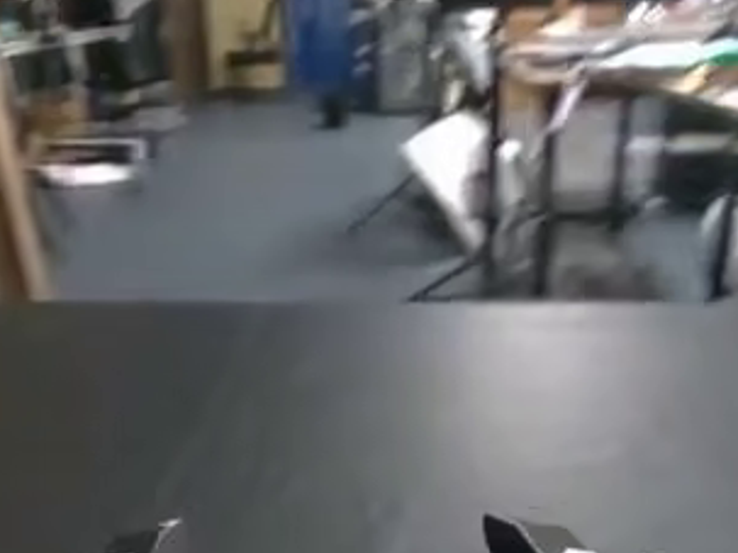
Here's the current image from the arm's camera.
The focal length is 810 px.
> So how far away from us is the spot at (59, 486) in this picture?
41.6 cm.
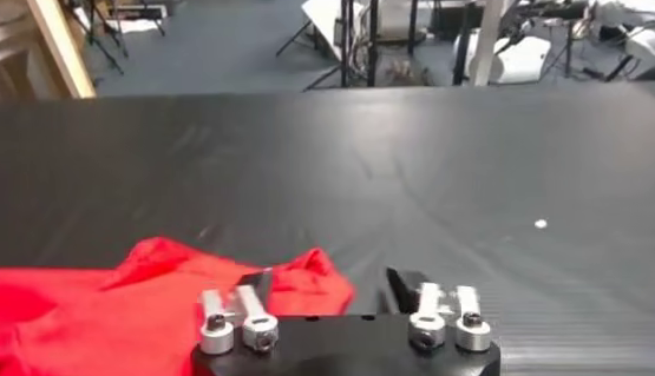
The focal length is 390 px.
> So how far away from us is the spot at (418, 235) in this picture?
27.6 cm.
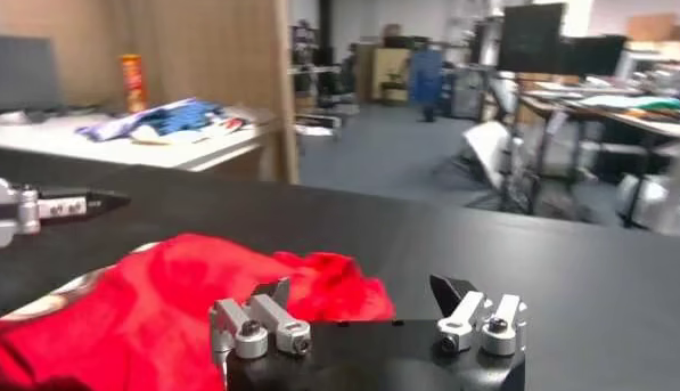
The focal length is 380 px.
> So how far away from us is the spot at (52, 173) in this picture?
74.2 cm.
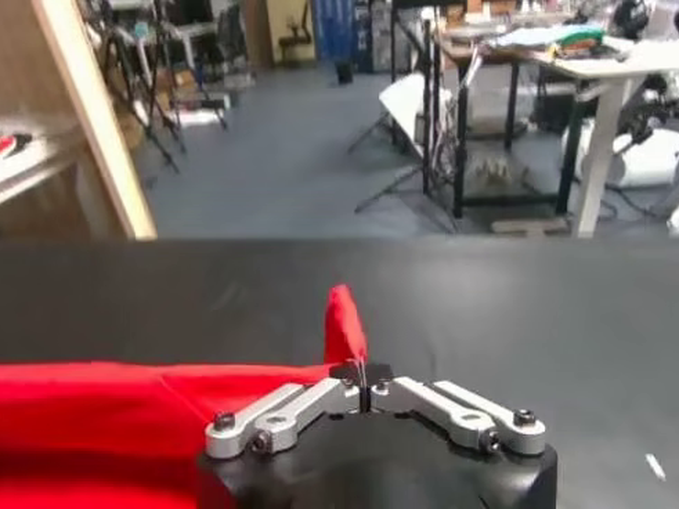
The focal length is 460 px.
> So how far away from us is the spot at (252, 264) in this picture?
45.8 cm.
